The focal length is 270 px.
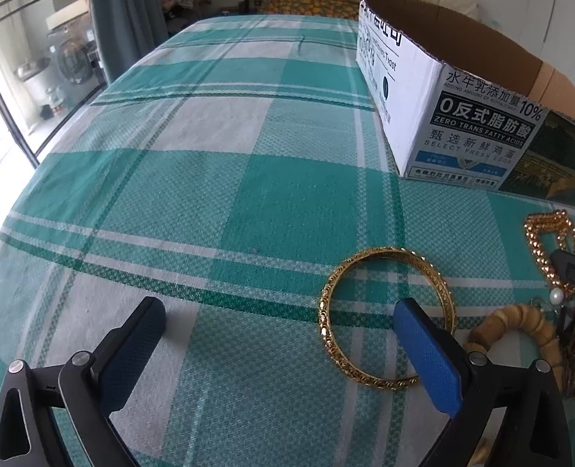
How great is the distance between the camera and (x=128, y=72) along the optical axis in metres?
0.262

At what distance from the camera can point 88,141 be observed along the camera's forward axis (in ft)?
0.593

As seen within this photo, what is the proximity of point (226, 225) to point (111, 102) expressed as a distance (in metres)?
0.221

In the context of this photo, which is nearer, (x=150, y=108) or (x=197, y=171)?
(x=197, y=171)

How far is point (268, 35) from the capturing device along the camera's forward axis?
0.324 meters

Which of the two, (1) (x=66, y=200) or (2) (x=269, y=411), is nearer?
(2) (x=269, y=411)

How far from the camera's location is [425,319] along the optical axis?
89 millimetres

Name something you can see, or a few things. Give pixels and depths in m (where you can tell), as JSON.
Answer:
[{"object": "box", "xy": [469, 118], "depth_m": 0.114}, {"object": "gold bangle", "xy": [385, 315]}, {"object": "green checked tablecloth", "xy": [201, 179], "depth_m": 0.154}]

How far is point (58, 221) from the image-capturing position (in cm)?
13.4

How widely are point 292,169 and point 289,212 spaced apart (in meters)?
0.033

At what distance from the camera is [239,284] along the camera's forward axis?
11.9 cm

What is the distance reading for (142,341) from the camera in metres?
0.085

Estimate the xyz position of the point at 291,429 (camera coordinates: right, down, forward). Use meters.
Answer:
(0.002, 0.076, 0.085)

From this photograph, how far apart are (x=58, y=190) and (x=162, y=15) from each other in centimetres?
176.7

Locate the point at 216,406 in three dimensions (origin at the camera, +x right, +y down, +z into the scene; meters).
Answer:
(-0.027, 0.069, 0.089)

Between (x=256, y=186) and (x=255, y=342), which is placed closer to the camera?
(x=255, y=342)

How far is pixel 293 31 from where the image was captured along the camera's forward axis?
1.120 feet

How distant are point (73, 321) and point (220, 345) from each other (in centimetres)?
8.1
